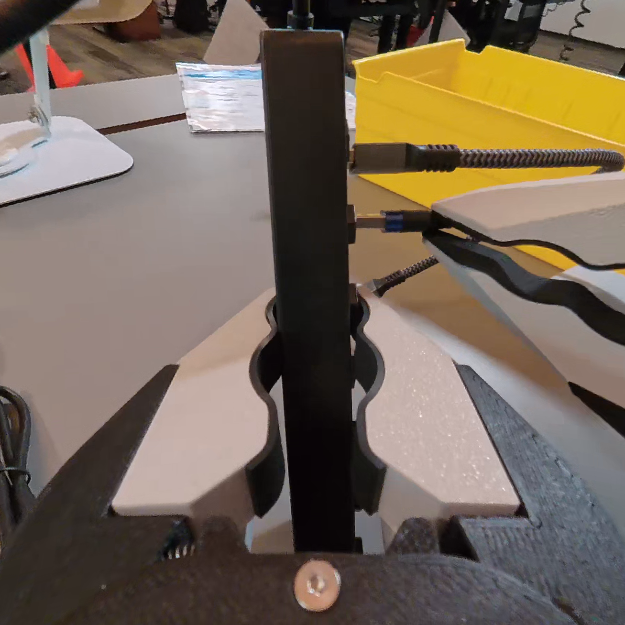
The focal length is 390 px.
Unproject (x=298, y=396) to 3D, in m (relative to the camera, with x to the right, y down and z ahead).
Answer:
(-0.004, 0.024, 0.110)

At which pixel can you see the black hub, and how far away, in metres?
(305, 212), 0.098 metres

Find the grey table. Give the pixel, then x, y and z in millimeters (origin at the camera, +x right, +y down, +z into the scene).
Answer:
(163,236), at (-117, -60, 313)

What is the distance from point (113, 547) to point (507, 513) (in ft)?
0.203

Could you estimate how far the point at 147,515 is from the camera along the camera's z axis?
62 mm

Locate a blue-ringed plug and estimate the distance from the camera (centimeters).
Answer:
(399, 221), 12.7 centimeters

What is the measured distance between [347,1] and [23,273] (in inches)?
99.46

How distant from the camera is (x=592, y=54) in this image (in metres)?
4.589

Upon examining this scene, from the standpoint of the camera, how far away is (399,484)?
0.219ft

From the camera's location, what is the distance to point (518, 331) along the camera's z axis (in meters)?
0.118

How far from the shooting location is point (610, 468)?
0.193 metres

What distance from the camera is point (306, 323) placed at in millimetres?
105

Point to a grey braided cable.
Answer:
(486,158)

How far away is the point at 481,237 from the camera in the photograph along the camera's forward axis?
113mm

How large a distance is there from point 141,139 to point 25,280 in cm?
24.3

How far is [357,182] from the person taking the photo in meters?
0.404

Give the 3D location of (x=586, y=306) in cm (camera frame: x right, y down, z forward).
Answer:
(7.8, -0.2, 10.6)

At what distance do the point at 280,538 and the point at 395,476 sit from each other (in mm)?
120
